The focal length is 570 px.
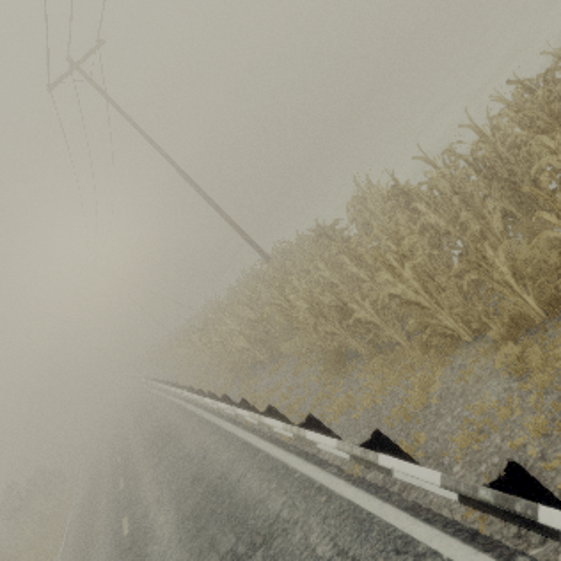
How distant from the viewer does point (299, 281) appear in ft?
44.0

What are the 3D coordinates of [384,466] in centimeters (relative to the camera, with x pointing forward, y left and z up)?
(493, -92, -164)

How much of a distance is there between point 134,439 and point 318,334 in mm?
18511

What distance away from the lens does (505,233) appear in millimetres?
7575

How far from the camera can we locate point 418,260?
732 cm

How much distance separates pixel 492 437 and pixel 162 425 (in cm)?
1921

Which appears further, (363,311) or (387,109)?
(387,109)

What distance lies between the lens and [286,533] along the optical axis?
7333 mm

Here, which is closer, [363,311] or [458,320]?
[458,320]

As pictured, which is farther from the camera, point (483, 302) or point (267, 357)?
point (267, 357)

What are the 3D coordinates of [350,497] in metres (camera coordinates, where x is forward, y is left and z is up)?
(6.76, -0.85, -2.64)

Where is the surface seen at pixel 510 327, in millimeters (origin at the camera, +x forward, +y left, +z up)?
(6574, -2684, -559)

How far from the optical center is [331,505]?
699 cm

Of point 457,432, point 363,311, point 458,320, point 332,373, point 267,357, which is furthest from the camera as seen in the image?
point 267,357

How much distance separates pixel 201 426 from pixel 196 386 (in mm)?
7114

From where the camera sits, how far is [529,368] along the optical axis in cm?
593

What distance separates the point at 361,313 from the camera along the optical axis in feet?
29.6

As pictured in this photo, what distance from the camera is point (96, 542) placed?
16.8 meters

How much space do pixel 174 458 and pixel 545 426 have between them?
42.6ft

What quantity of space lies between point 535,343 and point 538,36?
702 inches

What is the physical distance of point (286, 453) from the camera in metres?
9.57

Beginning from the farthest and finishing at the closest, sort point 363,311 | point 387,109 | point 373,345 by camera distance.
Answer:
point 387,109
point 373,345
point 363,311
